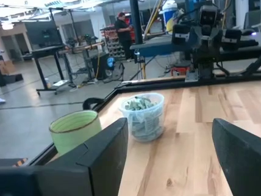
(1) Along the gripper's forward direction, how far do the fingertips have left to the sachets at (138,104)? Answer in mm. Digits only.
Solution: 264
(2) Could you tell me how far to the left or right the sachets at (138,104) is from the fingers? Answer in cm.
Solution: 4.1 left
